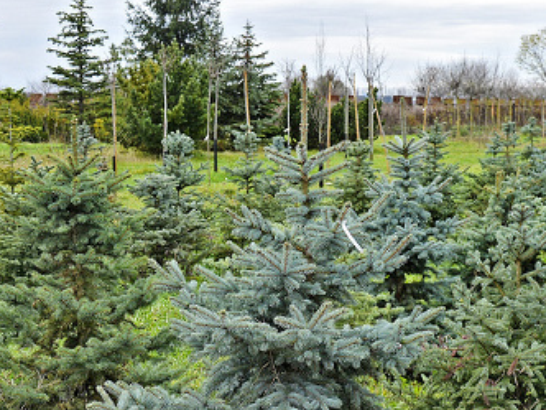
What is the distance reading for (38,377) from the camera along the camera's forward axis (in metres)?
6.23

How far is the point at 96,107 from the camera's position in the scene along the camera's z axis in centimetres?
2787

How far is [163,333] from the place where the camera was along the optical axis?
622 centimetres

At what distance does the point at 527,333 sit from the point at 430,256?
5.53 feet

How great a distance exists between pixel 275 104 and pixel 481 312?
23.8 meters

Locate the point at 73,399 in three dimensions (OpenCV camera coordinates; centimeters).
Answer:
(-128, 127, 630)

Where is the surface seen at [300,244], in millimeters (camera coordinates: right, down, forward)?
(130, 183, 4345)

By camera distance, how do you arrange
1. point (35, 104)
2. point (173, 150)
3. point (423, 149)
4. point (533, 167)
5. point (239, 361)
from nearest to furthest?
1. point (239, 361)
2. point (423, 149)
3. point (533, 167)
4. point (173, 150)
5. point (35, 104)

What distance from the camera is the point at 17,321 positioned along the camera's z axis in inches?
245

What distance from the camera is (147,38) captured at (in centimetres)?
4001

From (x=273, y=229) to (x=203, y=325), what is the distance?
629mm

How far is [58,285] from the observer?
6.30 meters

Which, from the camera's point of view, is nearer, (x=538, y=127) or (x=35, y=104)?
(x=538, y=127)

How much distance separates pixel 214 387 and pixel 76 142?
2.53 metres

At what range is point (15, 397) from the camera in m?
6.12

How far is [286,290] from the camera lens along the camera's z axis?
430 centimetres

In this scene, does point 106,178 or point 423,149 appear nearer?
point 106,178

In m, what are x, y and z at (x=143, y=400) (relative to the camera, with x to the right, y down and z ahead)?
(-0.59, 0.92, 4.48)

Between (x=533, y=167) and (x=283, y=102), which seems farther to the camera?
(x=283, y=102)

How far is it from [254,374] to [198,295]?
44cm

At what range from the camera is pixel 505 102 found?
36.0 m

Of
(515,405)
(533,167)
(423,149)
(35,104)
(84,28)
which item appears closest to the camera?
(515,405)

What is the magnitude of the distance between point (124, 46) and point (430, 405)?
3447cm
